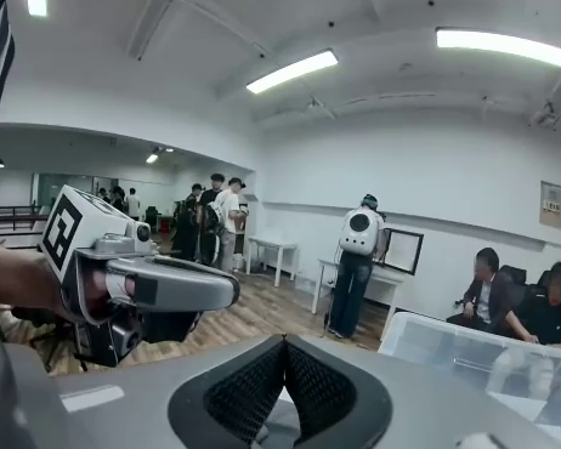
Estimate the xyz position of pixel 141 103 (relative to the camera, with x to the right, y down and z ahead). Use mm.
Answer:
(-2037, -1830, 2118)

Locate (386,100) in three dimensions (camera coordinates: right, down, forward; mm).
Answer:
(1522, -1852, 2218)

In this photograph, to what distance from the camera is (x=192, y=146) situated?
2873 millimetres

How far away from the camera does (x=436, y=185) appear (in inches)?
79.75

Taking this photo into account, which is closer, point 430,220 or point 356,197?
point 430,220

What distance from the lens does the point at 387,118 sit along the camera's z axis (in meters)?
2.415

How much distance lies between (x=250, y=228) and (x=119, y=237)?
4105 millimetres

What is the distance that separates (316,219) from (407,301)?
201.8 centimetres

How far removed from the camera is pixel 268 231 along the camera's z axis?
11.047 ft

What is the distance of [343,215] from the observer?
2.960 meters

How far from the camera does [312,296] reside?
2770 mm

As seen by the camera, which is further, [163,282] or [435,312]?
[435,312]

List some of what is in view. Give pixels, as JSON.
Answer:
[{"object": "bin", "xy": [504, 371]}]

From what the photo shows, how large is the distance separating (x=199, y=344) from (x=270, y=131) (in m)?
4.105

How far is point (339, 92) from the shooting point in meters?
2.464

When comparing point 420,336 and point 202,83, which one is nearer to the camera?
point 420,336

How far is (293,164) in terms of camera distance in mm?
3549

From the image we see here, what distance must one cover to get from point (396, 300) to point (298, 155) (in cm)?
294.0
